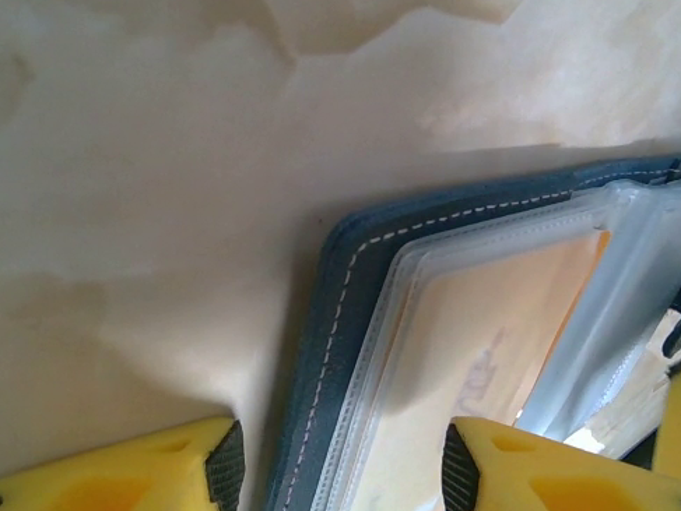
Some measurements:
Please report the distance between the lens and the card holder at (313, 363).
8.4 cm
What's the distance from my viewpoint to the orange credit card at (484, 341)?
10.4 cm
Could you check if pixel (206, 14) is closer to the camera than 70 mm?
yep
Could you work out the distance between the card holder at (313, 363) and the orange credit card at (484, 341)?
3.7 cm
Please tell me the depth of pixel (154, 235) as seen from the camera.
6.3 cm
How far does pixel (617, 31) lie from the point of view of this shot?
9.5 cm
